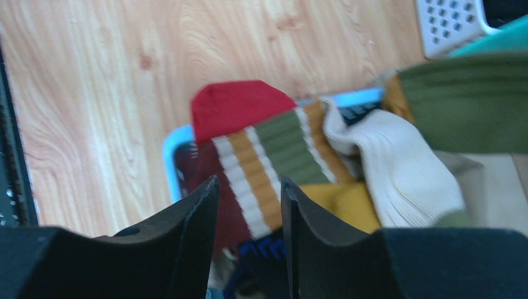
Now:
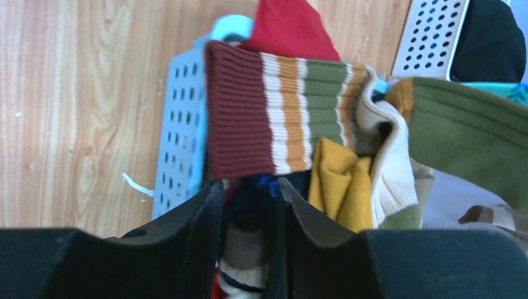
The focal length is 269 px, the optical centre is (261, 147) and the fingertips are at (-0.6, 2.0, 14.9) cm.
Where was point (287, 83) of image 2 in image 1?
[245, 154]
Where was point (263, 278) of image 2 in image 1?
out of view
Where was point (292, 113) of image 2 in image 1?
[258, 177]
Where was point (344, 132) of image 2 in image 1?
[327, 166]
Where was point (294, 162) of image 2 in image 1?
[271, 219]
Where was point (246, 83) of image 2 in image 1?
[205, 173]
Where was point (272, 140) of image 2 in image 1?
[243, 210]
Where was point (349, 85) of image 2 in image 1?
[311, 124]
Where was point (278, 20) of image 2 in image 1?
[213, 113]
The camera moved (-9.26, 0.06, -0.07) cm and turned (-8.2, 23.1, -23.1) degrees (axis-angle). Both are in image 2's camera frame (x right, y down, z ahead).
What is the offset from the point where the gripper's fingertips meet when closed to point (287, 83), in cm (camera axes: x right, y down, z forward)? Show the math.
In image 1: (245, 154)
Lens distortion: small
Corrected for the turn = (245, 154) rotated by (8.2, -23.1, 23.1) degrees = (136, 83)
Parallax in x = 136 − 287 = -151 px
Pixels from centre = 136 − 261 = -125 px
Depth = (focal length × move right − pixels from centre × move ahead) ÷ parallax = (269 × (-9.26) − (-125) × (-0.07)) ÷ (-151) = (-2490.94 − 8.75) ÷ (-151) = -2499.69 ÷ (-151) = 16.6 cm
Right of the camera = (x − centre x) × depth ÷ focal length = (287 − 261) × 16.6 ÷ 269 = 1.6 cm
Down from the camera = (y − centre y) × depth ÷ focal length = (83 − 147) × 16.6 ÷ 269 = -3.9 cm
Offset = (right, down, depth) − fingertips = (1.6, -3.9, 16.6) − (-0.6, 2.0, 14.9) = (2.2, -5.9, 1.7) cm
Between the fingers? no
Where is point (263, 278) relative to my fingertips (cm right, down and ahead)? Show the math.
In image 1: out of view, so can't triangulate
Estimated depth ≈ 14.5 cm
Right of the camera = (x − centre x) × depth ÷ focal length = (263 − 261) × 14.5 ÷ 269 = 0.1 cm
Down from the camera = (y − centre y) × depth ÷ focal length = (278 − 147) × 14.5 ÷ 269 = 7.1 cm
Offset = (right, down, depth) − fingertips = (0.1, 7.1, 14.5) − (-0.6, 2.0, 14.9) = (0.7, 5.1, -0.4) cm
Between the fingers? no
